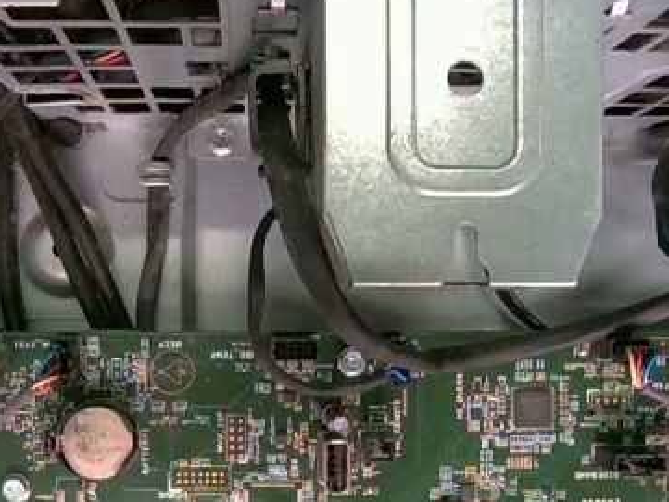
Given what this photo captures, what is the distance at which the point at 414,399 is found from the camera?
0.208m

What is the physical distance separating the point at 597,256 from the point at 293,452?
0.362ft

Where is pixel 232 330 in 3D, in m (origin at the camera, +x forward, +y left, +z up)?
(0.217, 0.031, -0.024)

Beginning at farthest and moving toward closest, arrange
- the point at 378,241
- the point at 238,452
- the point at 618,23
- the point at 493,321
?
1. the point at 493,321
2. the point at 238,452
3. the point at 618,23
4. the point at 378,241

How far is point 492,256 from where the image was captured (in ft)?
0.424

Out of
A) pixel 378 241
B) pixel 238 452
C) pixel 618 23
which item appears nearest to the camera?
pixel 378 241

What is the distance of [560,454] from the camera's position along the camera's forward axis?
0.211 metres

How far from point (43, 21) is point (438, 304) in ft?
0.440

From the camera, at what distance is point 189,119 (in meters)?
0.202

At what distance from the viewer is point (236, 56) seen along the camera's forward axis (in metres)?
0.168

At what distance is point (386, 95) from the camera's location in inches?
5.10

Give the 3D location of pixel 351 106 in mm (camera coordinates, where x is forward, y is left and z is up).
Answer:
(129, -3, 24)

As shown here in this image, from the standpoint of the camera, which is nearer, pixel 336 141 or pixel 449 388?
pixel 336 141

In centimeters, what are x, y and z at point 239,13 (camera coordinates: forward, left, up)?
(14.5, 1.9, 4.6)

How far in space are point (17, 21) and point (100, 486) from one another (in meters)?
0.123

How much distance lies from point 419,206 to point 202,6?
0.058 m

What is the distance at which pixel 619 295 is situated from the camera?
0.232 metres

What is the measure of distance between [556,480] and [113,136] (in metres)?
0.165

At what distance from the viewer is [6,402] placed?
18.0 centimetres

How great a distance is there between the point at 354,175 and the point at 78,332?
4.28 inches

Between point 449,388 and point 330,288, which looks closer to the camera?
point 330,288

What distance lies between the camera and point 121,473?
0.195 m

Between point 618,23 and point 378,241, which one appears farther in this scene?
point 618,23
